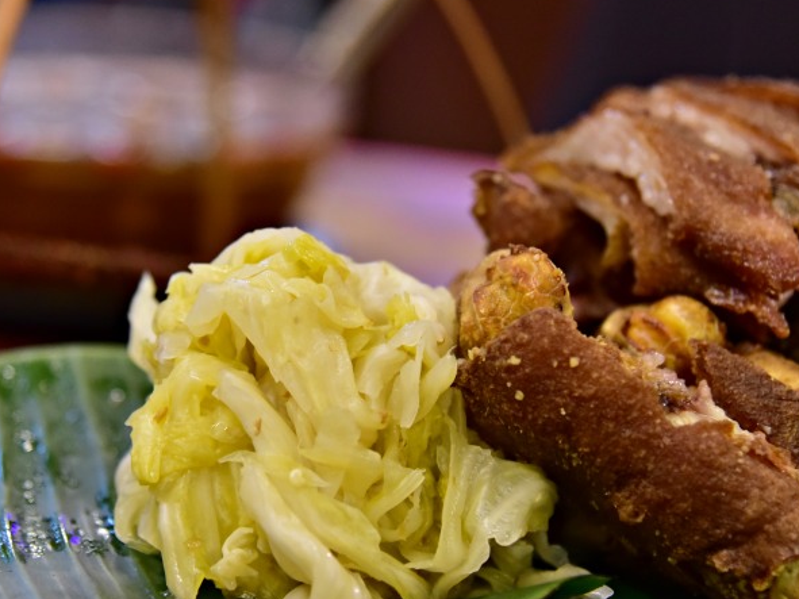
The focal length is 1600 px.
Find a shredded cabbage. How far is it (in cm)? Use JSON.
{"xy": [318, 444], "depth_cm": 31.4}
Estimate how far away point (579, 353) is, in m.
0.307
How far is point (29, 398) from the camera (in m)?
0.402
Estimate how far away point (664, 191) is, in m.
0.344
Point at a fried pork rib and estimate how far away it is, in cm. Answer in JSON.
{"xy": [656, 463], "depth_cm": 30.6}
